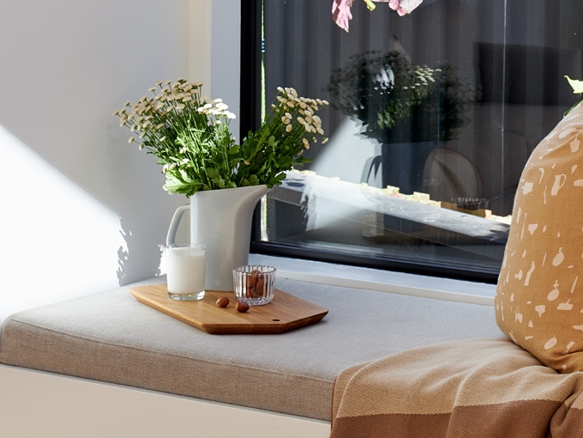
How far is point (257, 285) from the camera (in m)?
2.266
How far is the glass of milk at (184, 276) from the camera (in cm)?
231.2
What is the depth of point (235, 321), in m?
2.197
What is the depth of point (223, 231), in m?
2.428
